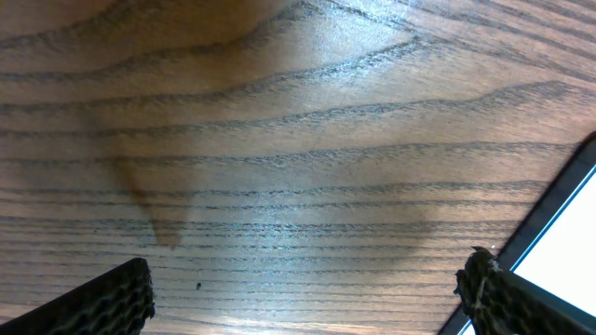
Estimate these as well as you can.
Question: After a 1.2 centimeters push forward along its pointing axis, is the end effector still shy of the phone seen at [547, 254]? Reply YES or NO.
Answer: YES

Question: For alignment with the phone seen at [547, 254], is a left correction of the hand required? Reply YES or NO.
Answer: NO

